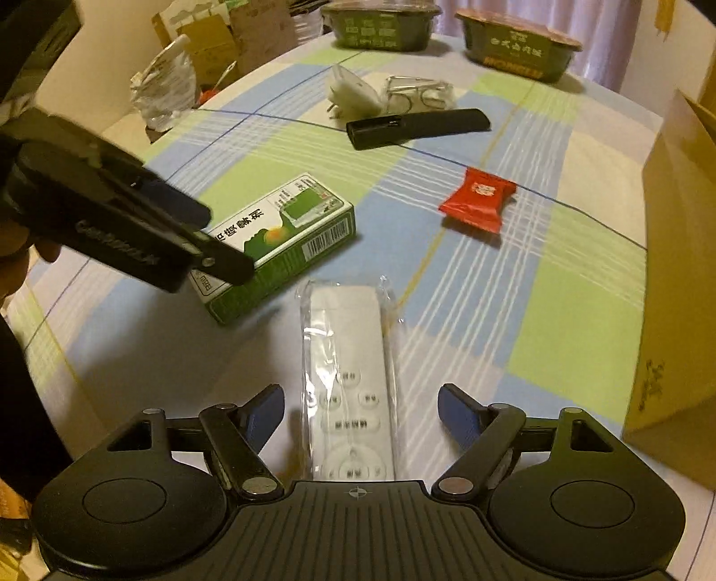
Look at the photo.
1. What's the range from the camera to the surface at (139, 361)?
About 19.7 cm
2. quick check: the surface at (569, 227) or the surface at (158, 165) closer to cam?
The surface at (569, 227)
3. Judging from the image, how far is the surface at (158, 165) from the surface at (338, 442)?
About 38.3 cm
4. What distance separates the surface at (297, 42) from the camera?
About 108.1 cm
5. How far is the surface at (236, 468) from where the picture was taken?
About 6.1 cm
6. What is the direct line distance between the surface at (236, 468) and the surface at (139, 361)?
About 18.6 cm
